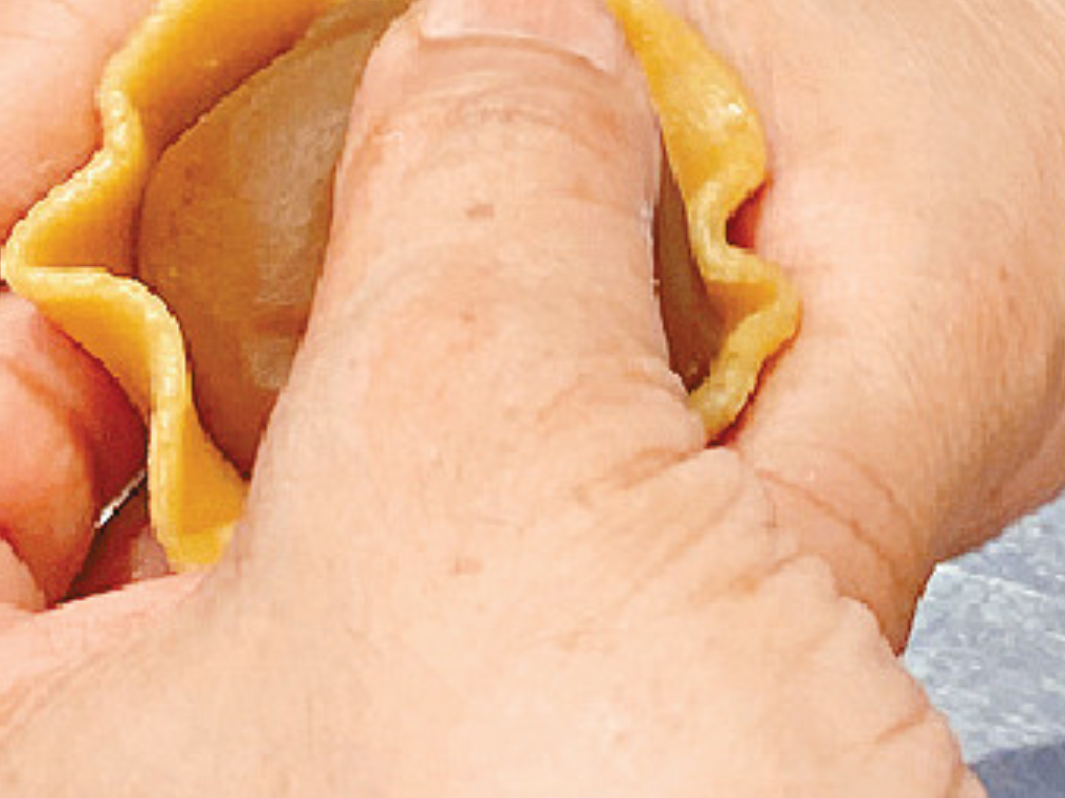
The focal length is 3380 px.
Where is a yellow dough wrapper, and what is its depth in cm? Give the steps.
Position in the image: (246, 42)
Endpoints: (7, 243), (761, 142)
Apparent size = √((761 − 7)² + (243 − 142)²) = 761 px
Physical size ≈ 6.7 cm
Depth = focal length × physical size / apparent size = 3380 × 6.7 / 761 = 29.8 cm
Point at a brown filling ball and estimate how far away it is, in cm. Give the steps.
Position in the image: (281, 224)
Endpoints: (142, 212), (695, 268)
Apparent size = √((695 − 142)² + (268 − 212)²) = 556 px
Physical size ≈ 4.7 cm
Depth = focal length × physical size / apparent size = 3380 × 4.7 / 556 = 28.6 cm
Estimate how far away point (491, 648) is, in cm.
22.8
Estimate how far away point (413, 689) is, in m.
0.228
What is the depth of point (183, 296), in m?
0.290
